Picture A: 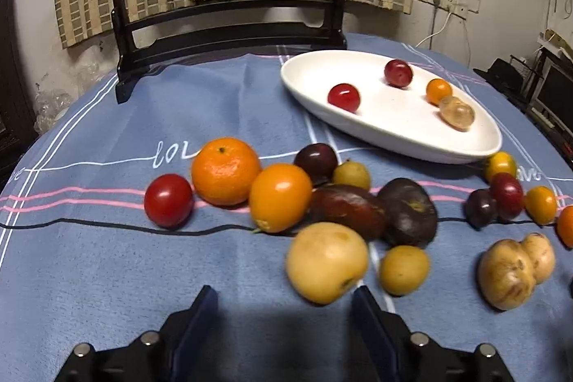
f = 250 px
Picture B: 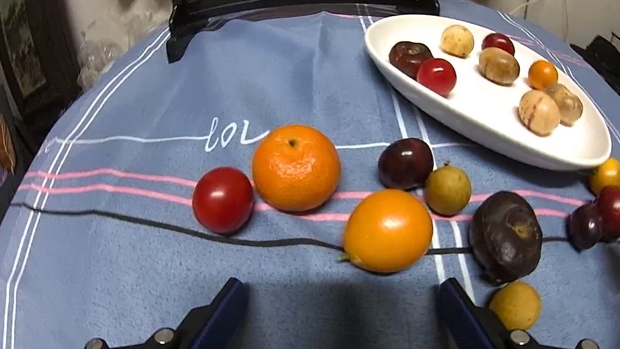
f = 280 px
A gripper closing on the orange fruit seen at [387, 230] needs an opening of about 3.6 centimeters.
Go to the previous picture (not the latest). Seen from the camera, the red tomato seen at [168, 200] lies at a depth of 13.3 centimeters.
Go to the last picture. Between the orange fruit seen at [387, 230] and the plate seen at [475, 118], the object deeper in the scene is the plate.
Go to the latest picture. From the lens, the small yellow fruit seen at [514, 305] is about 9.5 centimeters away.
